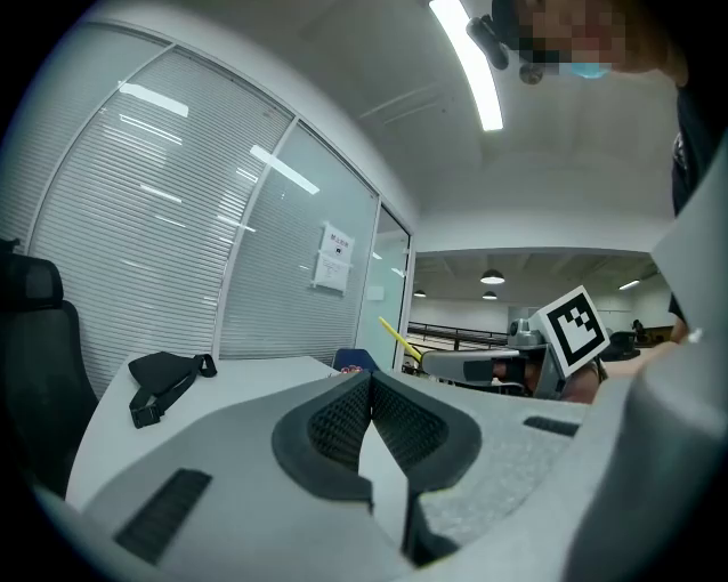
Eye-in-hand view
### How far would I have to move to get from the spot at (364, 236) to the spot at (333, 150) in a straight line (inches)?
31.1 inches

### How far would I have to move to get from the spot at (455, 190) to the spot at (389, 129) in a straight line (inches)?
51.9 inches

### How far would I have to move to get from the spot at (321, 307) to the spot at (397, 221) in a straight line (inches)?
60.1 inches

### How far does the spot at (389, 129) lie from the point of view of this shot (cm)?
170.2 centimetres

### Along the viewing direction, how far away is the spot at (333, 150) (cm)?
115.0 centimetres

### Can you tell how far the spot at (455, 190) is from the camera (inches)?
88.1 inches

